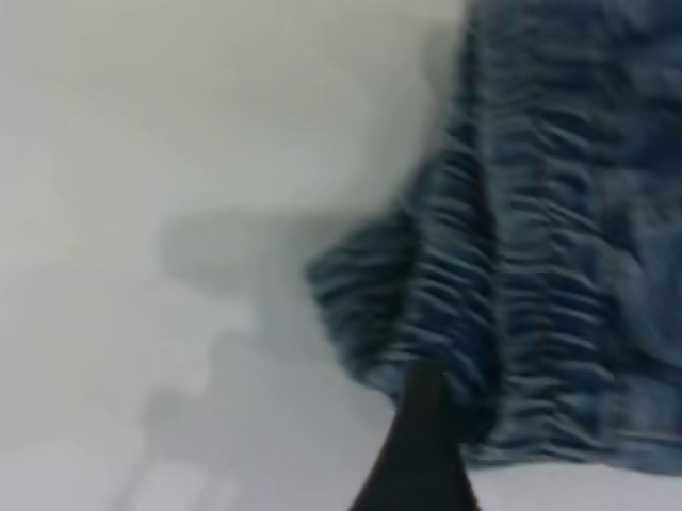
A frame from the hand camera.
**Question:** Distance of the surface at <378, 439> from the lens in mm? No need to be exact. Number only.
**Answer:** 250

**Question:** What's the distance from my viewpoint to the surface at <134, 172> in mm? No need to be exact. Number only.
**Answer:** 245

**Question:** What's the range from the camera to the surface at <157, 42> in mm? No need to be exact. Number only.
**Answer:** 249

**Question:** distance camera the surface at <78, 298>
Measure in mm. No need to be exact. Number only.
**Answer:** 241

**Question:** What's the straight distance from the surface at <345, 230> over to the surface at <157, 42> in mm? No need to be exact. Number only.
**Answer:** 101

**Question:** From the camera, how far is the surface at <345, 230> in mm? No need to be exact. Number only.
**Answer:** 252

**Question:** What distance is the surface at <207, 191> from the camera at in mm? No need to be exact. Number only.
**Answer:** 248

